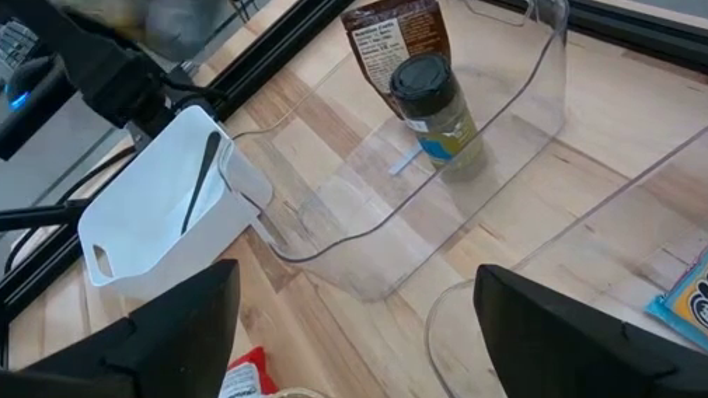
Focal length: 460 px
[request] in the picture how much farther away the point at (83, 266) is than the point at (588, 324)
[reply] 51.3 cm behind.
[request] Depth to the point at (637, 279), please.
[reply] It's roughly 29.8 cm from the lens.
[request] How far from the camera would you say the point at (330, 266) is?
[reply] About 40.9 cm.
[request] Estimate how far the point at (387, 121) lies from the point at (637, 279) in the physical scene.
[reply] I'd say 26.1 cm.
[request] Depth to the point at (387, 121), please.
[reply] Somewhere near 47.3 cm.
[request] Does the point at (194, 212) sit beyond the 70 cm mark from the camera? Reply YES or NO.
[reply] NO
[request] how far is it the point at (194, 212) to the point at (232, 247)
[reply] Looks like 7.4 cm.
